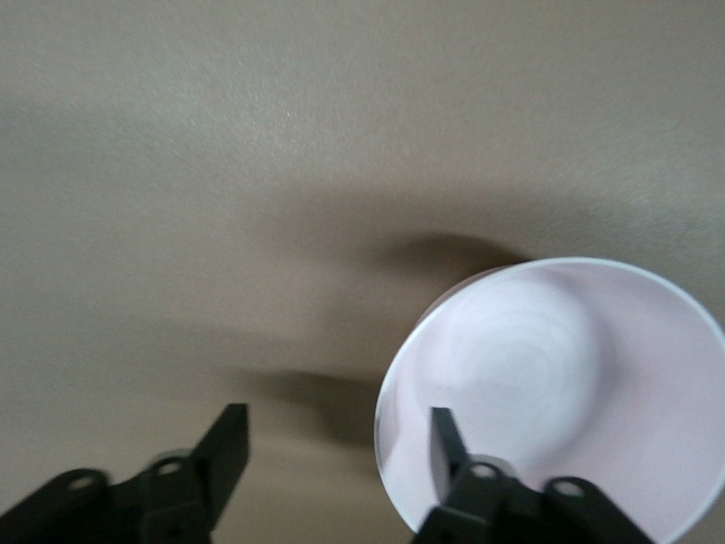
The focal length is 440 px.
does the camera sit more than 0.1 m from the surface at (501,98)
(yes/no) yes
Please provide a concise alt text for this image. A dark two-fingered gripper reaches towards a pale pinkish-white bowl on a plain beige surface.
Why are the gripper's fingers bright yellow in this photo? The gripper's fingers are not yellow; they are black.
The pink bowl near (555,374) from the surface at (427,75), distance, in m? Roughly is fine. 0.13 m
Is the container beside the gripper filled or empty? Empty.
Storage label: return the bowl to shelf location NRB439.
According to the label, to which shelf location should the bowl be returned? The bowl should be returned to shelf location NRB439.
